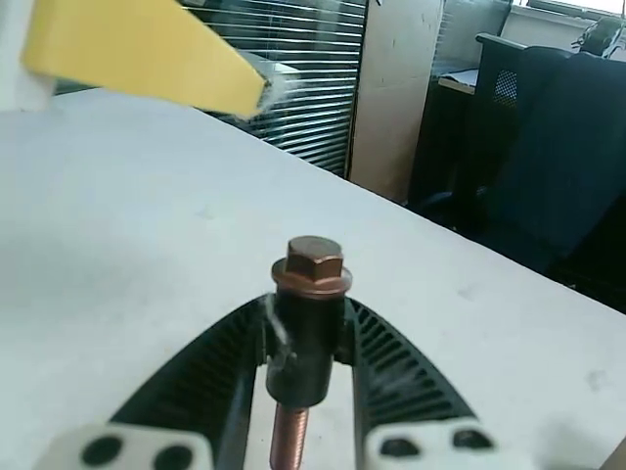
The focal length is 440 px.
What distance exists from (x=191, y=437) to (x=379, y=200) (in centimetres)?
49.5

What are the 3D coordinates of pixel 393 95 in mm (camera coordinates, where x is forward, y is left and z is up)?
(1382, -224, 437)

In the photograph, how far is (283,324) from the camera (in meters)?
0.126

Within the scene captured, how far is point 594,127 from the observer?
0.452 metres

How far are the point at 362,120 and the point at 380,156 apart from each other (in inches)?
8.47

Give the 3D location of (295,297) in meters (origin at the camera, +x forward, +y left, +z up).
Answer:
(0.122, 0.007, -0.017)

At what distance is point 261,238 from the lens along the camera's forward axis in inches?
16.62

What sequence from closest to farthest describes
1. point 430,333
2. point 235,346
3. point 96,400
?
point 235,346, point 96,400, point 430,333

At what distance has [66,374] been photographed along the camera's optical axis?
25.3cm

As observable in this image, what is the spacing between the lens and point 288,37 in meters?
0.991

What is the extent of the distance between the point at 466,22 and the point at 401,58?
38.5 cm

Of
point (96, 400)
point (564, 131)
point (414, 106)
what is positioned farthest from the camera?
point (414, 106)

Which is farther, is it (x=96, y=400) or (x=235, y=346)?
(x=96, y=400)

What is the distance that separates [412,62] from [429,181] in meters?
0.624

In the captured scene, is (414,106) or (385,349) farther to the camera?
(414,106)

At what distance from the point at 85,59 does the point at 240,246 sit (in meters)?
0.329

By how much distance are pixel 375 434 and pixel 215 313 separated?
25.5 cm

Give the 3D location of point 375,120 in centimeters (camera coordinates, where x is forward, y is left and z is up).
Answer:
(136.5, -16.4, 35.4)

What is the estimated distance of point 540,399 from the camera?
31.2cm

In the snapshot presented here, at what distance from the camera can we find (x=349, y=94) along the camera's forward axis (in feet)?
4.020

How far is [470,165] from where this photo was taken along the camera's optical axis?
0.706 m

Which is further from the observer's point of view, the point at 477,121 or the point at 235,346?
the point at 477,121

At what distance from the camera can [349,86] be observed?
3.973 feet
